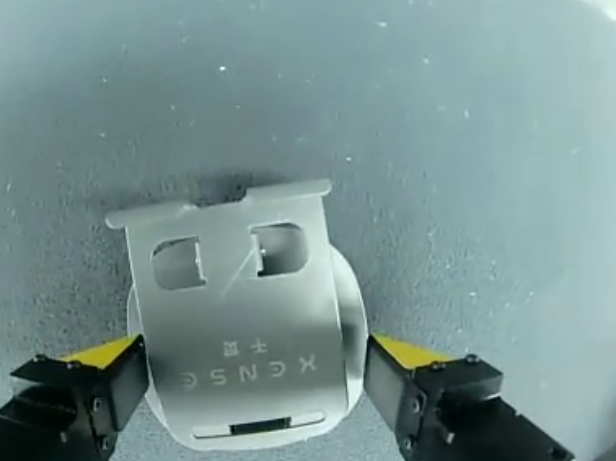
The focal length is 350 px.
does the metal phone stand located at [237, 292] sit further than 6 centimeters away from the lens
Yes
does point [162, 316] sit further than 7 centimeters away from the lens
Yes
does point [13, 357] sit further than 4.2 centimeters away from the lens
Yes
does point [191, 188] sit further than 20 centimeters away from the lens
No
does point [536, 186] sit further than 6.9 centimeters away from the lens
Yes
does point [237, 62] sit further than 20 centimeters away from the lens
No
